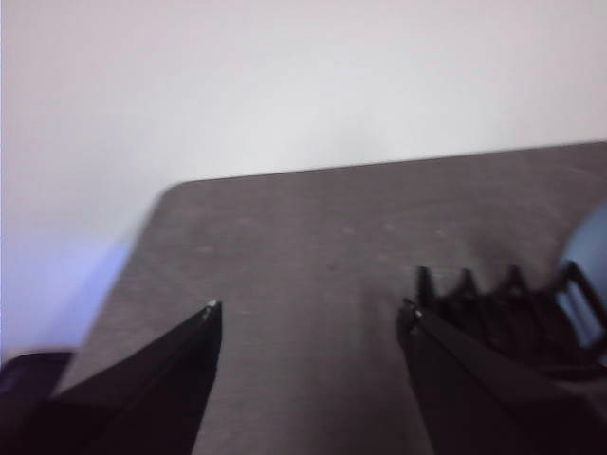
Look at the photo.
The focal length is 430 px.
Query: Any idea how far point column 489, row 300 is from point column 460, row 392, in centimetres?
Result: 48.9 centimetres.
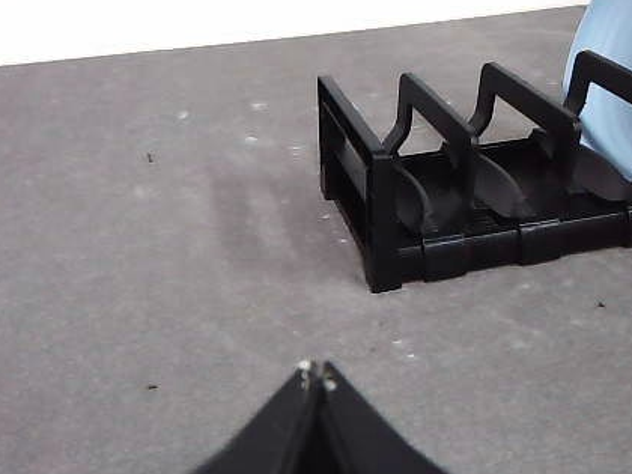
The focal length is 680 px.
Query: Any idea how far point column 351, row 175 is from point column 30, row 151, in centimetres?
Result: 28.5 centimetres.
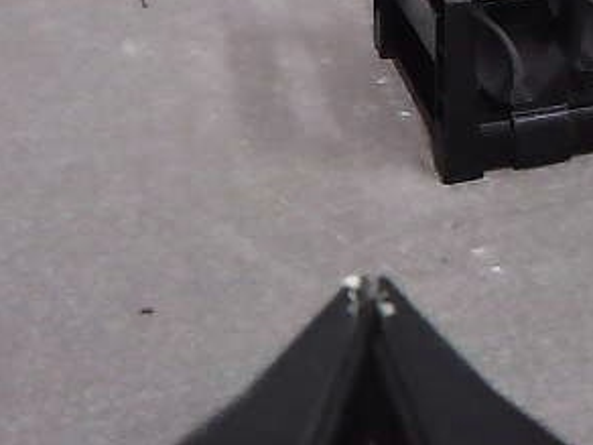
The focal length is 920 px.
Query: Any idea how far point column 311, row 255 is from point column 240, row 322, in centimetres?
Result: 3.9 centimetres.
